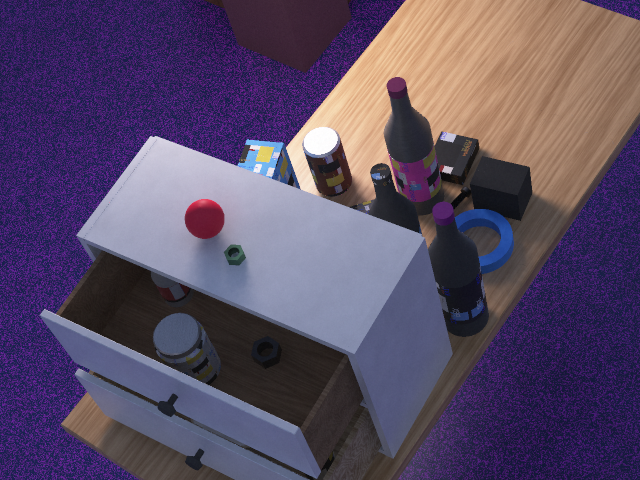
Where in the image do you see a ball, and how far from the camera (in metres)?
(204, 218), 1.789 metres

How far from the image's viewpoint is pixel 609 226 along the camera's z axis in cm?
290.6

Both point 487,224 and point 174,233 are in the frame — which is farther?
point 487,224

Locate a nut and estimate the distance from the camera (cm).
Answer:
[234,259], 178.6 cm

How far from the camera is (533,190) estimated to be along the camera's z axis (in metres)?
2.173

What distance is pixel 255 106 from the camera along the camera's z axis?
3.320 m

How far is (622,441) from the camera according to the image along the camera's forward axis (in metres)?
2.617

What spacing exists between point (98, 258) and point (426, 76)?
768 mm

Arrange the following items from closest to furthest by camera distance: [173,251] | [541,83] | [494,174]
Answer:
[173,251], [494,174], [541,83]

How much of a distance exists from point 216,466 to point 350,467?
0.733ft

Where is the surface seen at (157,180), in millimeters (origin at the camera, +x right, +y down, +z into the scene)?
(-242, -89, 1911)

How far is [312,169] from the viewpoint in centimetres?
219.6

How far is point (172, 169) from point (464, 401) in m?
1.076

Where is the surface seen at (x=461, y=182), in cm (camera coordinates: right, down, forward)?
(24.3, -9.9, 220.1)

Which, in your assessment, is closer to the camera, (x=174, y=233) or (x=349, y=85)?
(x=174, y=233)

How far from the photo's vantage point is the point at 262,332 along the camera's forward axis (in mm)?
1914

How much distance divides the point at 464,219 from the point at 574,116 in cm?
29.2

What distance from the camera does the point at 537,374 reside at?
273.9 cm

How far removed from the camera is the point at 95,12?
3.637m
